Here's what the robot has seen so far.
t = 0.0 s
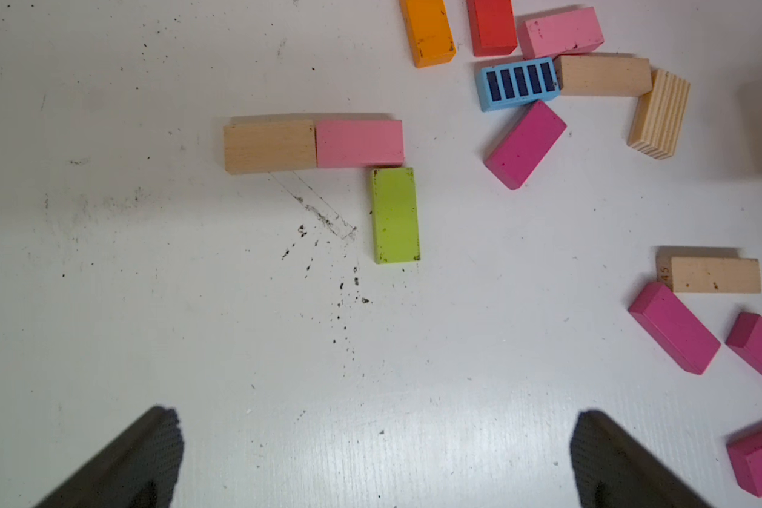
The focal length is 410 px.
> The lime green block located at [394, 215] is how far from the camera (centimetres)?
27.0cm
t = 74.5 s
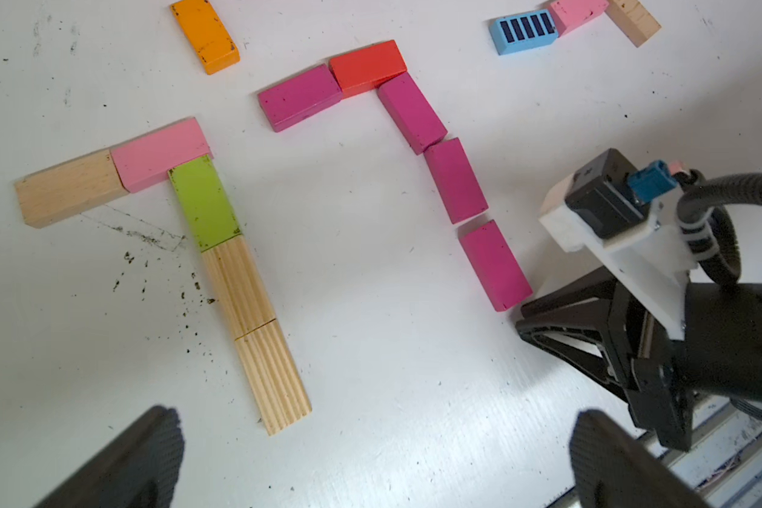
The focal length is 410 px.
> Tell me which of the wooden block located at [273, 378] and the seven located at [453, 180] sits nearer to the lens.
the wooden block
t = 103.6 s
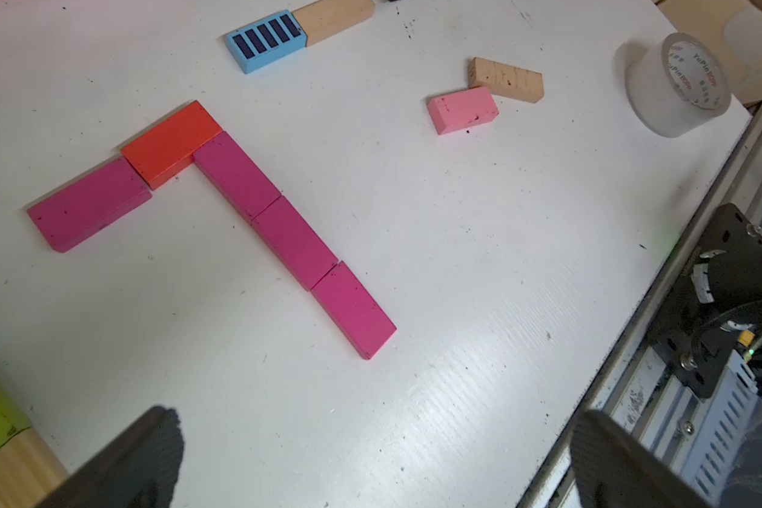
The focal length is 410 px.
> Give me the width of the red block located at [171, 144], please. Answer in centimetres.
3.5cm
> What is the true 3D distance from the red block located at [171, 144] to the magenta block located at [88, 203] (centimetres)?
5.8cm
